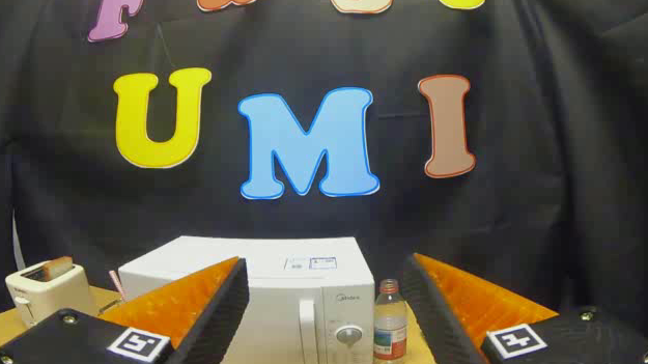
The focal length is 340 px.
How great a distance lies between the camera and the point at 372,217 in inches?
32.99

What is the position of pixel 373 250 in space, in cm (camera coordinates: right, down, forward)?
(12.3, 20.1, 84.0)

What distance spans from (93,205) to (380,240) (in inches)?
32.02

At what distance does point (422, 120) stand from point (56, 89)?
1.140 m

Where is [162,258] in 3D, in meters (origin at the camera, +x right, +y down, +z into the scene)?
(-0.278, 0.164, 0.535)

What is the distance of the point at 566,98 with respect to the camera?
2.233 ft

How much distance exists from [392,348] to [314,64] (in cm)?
75.8

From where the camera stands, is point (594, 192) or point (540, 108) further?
point (540, 108)

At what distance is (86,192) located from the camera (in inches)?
32.85

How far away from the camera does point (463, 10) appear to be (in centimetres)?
80.1

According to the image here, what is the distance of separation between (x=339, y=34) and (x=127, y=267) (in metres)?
0.792

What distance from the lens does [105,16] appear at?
839 mm

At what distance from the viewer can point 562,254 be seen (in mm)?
722

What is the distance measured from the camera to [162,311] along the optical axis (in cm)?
10.3

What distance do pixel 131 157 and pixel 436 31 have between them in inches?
37.05

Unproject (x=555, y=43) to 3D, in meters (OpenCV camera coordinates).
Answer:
(0.640, -0.404, 0.697)

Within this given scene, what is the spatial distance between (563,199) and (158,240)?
107.6cm

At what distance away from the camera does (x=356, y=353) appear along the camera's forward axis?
0.459 m

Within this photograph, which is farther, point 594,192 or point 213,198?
point 213,198

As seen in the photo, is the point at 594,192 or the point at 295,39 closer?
the point at 594,192

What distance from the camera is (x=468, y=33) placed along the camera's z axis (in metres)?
0.801
